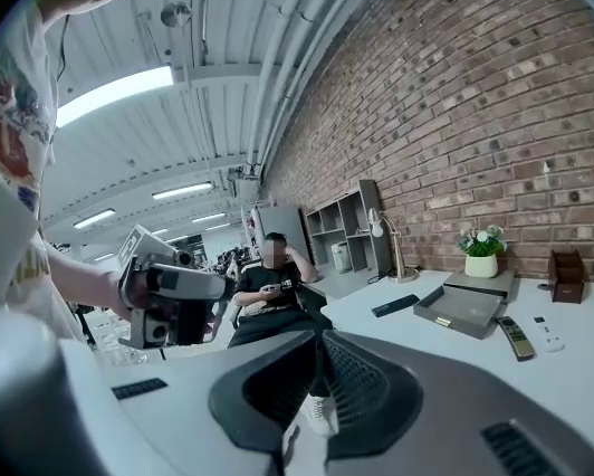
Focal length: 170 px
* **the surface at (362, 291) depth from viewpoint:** 76.8 centimetres.
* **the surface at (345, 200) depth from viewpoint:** 120.8 centimetres.
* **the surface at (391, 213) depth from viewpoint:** 93.1 centimetres.
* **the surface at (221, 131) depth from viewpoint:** 236.9 centimetres.
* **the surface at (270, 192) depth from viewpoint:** 361.5 centimetres.
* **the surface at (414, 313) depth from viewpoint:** 44.2 centimetres.
